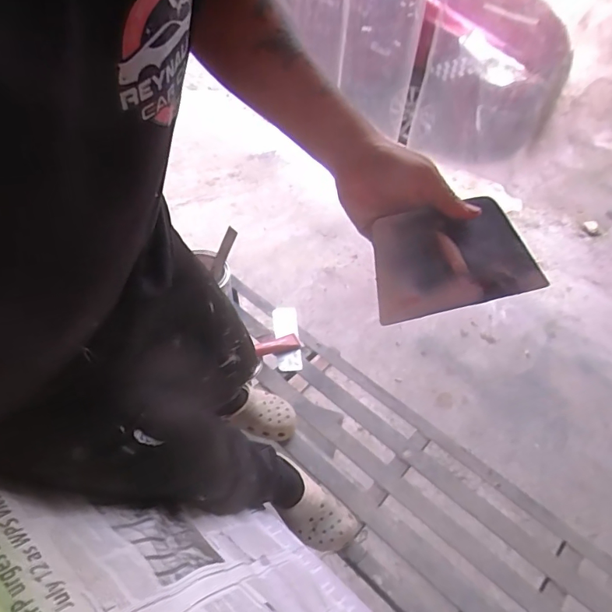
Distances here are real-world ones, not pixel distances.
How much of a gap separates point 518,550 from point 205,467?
768 mm

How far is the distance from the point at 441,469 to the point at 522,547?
22.4cm

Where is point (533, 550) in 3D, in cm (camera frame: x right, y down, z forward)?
(48.7, 52.3, 100.5)

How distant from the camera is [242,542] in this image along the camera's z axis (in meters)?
0.71

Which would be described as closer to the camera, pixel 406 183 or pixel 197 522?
pixel 406 183

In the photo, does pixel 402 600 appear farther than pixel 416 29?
No

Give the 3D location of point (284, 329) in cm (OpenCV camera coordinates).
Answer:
(-6.4, 7.1, 140.3)

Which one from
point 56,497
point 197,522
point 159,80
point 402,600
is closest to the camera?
point 159,80

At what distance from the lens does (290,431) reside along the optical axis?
114.2cm

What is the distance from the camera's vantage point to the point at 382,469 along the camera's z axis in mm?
1121

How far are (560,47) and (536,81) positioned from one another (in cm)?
19.4

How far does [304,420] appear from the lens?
3.853ft

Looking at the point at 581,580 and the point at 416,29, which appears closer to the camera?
the point at 581,580

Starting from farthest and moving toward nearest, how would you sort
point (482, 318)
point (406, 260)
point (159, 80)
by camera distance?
point (482, 318), point (406, 260), point (159, 80)

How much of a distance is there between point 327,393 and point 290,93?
949 millimetres

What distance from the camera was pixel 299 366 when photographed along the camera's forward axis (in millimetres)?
1320

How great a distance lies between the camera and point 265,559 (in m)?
0.69

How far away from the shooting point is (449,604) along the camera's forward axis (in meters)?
0.97

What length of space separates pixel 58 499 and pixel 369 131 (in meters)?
0.48

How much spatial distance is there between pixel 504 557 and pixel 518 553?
0.03 meters

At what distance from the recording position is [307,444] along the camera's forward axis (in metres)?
1.13

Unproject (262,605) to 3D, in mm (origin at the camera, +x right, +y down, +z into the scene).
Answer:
(-51, 353, 555)

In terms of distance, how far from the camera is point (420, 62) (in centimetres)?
249.2
